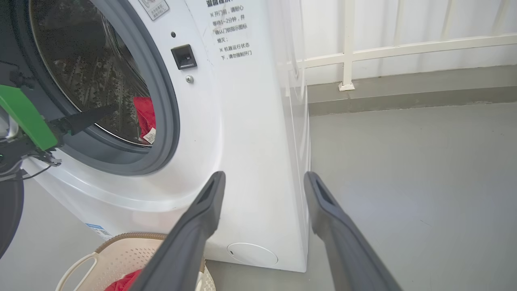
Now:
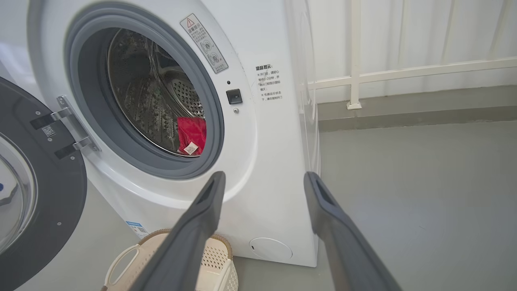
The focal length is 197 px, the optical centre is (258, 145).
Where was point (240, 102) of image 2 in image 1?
[193, 65]
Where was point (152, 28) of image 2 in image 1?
out of view
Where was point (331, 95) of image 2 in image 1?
[322, 76]
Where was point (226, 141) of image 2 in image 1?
[183, 124]
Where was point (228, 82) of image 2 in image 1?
[173, 34]
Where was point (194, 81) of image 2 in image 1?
[126, 36]
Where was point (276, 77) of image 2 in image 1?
[240, 18]
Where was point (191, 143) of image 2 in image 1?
[152, 129]
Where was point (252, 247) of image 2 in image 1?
[230, 252]
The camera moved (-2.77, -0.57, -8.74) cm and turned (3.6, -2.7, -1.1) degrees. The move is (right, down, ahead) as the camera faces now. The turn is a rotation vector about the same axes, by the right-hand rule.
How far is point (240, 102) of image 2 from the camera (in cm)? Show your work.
In image 1: (193, 65)
Lens distortion: small
Corrected for the turn = (193, 65) rotated by (-3.6, 2.7, 1.1) degrees = (206, 79)
Disparity in x = 206 - 240 = -34 px
Pixels from centre = 206 - 258 = -52 px
Depth = (focal length * move right - pixels from centre * move ahead) / disparity = (197 * (-2.77) - (-52) * (-8.74)) / (-34) = (-545.69 - 454.48) / (-34) = -1000.17 / (-34) = 29.4 cm
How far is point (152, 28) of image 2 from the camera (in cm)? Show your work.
In image 1: out of view, so can't triangulate
Depth by eye: about 27.0 cm
